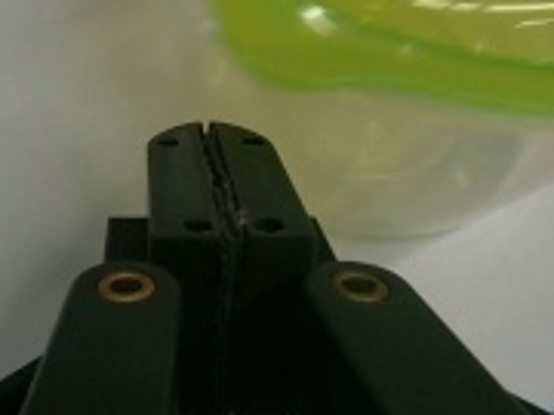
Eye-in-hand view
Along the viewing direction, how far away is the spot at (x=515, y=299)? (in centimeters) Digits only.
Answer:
13.3
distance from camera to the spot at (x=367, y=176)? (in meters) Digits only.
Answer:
0.130
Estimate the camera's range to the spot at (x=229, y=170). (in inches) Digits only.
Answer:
3.6
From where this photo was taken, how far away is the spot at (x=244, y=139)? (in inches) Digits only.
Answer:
3.9
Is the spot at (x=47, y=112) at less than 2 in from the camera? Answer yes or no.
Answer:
no
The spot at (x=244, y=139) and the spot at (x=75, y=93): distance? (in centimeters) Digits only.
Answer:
5.3
